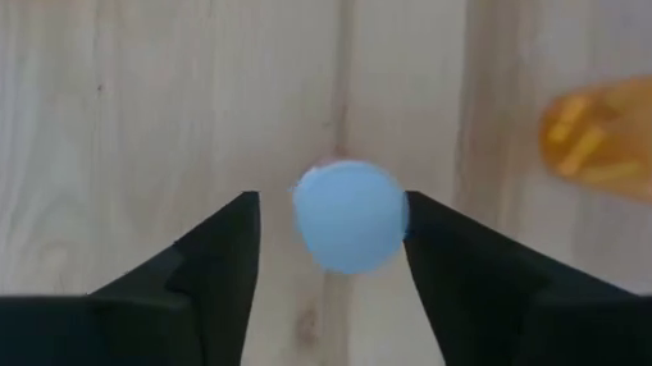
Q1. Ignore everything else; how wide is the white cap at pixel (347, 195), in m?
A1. 0.026 metres

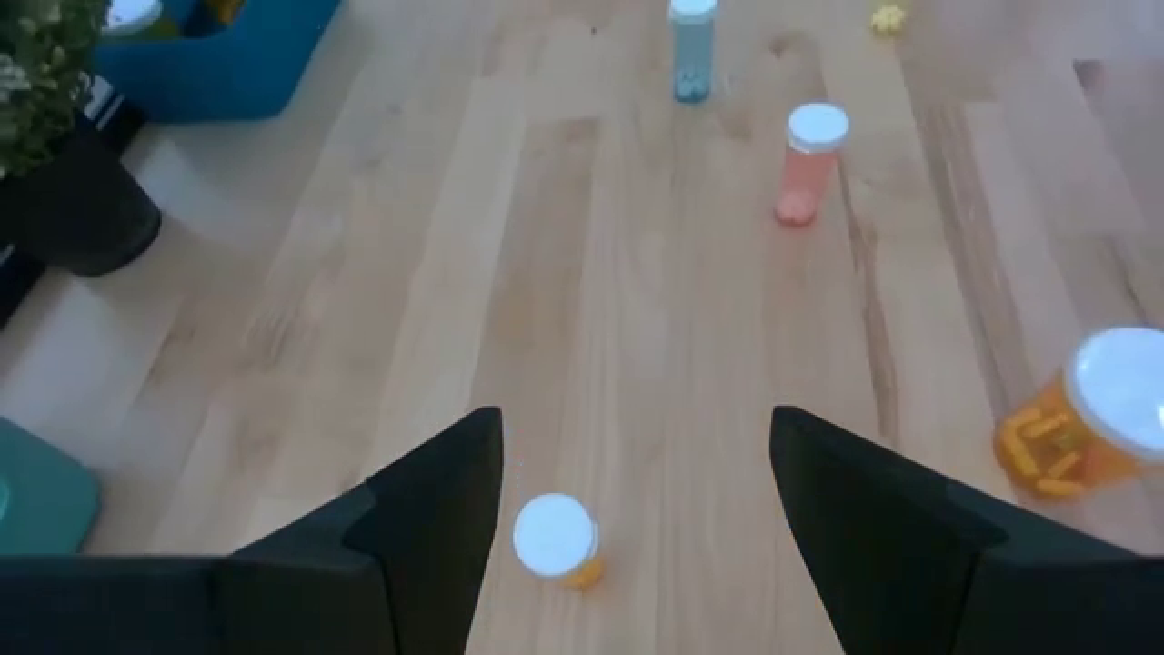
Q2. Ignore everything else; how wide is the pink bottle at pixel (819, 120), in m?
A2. 0.022 metres

